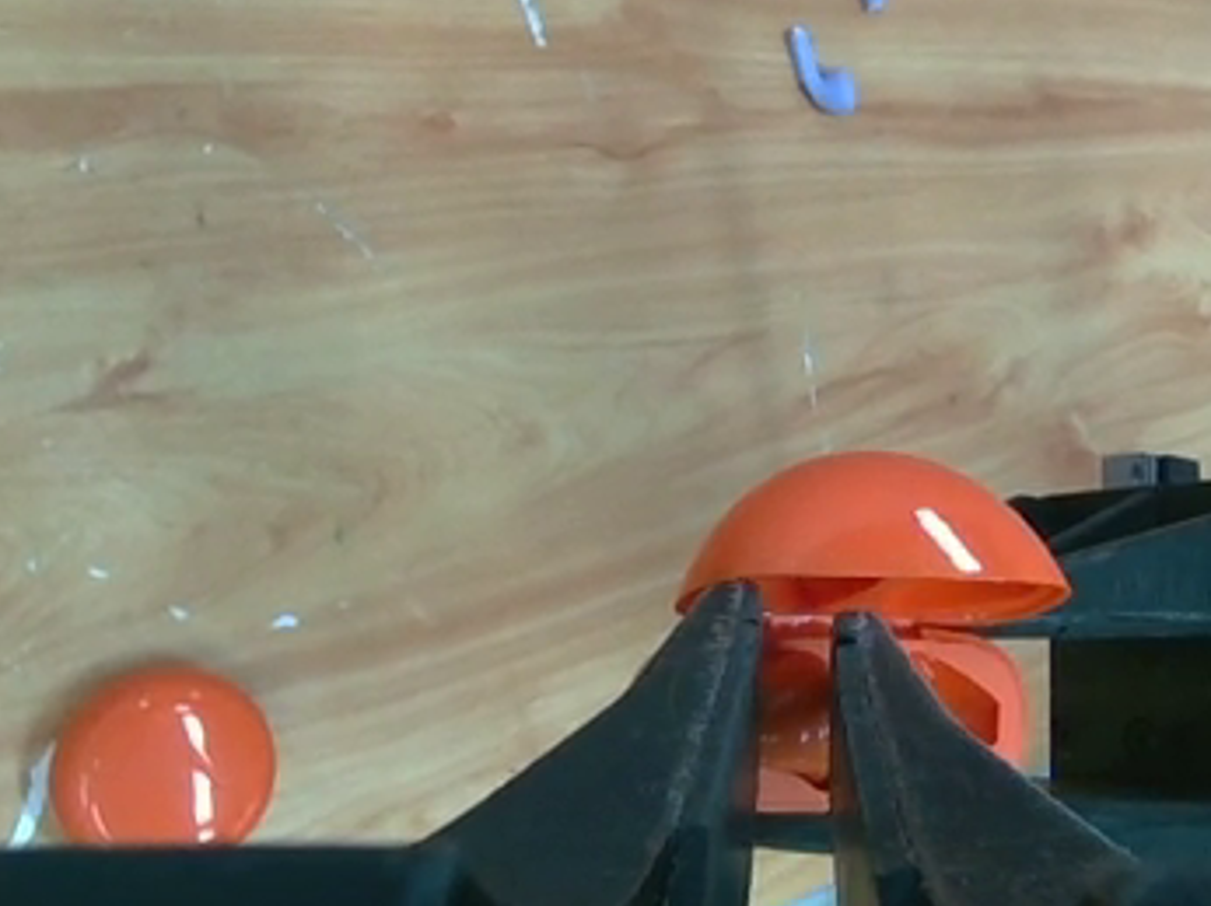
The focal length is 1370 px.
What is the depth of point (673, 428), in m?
0.426
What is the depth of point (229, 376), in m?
0.340
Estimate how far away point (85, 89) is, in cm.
31.9
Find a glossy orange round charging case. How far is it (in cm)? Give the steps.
Pixel: (166, 757)
Endpoints: (54, 755), (274, 755)
Apparent size = 274 - 54 = 220 px
Actual size ≈ 4.7 cm
Depth = focal length * actual size / apparent size = 1370 * 4.7 / 220 = 29.3 cm
